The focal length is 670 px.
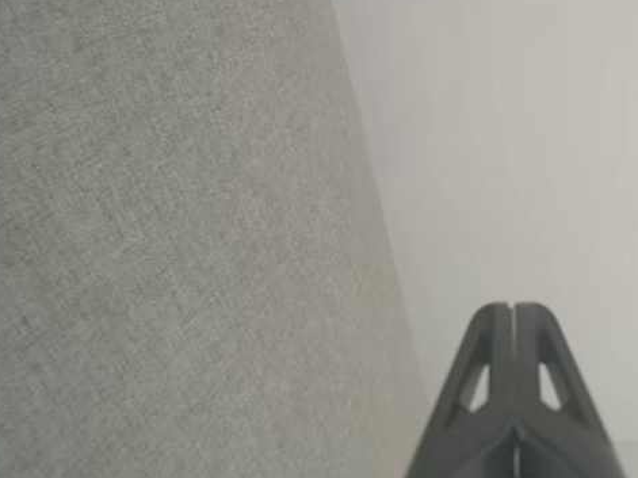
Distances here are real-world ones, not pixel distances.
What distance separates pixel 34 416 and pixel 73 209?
0.054 m

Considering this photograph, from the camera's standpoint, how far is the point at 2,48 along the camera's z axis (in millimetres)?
189

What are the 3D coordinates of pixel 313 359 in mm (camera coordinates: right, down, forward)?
(-1, 54, 318)

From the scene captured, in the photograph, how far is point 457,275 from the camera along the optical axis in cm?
72.3

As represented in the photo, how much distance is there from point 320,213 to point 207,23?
108 mm

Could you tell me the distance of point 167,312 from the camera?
9.14 inches

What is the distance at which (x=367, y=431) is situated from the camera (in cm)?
37.4

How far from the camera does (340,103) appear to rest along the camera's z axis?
0.398 metres

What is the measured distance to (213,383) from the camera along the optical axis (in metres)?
0.248

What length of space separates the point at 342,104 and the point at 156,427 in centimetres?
22.7

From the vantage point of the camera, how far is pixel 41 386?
7.52 inches

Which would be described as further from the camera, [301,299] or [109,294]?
[301,299]

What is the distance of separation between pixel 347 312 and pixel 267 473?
10.5 centimetres

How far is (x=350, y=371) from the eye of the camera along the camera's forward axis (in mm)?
358

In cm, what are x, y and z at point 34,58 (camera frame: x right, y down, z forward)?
(-7.1, -4.7, 19.7)

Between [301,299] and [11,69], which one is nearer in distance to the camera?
[11,69]

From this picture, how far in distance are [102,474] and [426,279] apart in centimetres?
58.3

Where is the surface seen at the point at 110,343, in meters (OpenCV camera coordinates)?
(-0.055, 0.029, 0.211)

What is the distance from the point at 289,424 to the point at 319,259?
0.259 ft

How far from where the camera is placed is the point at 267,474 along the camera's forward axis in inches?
10.83
